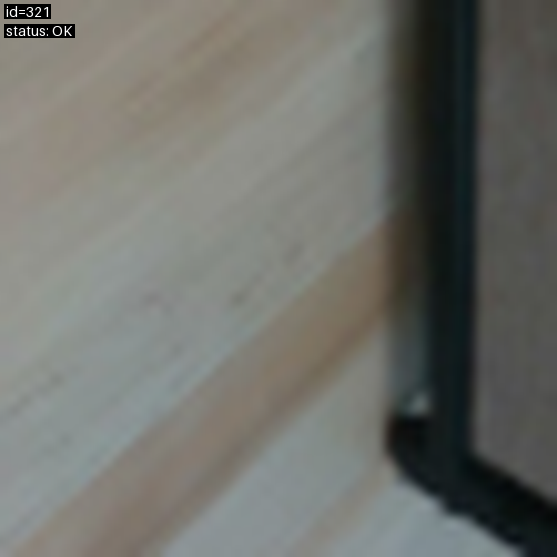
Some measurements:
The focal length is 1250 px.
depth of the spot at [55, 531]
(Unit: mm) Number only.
331
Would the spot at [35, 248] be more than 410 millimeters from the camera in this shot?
nope
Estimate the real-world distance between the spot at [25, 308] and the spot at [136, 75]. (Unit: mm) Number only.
53
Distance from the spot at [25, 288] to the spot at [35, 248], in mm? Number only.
8
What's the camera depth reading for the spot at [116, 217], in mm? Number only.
324
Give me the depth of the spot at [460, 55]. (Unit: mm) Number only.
384
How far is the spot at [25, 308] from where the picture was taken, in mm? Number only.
308
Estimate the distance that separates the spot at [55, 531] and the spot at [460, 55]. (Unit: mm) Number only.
162
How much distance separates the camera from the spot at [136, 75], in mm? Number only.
320
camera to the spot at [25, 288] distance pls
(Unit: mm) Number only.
307
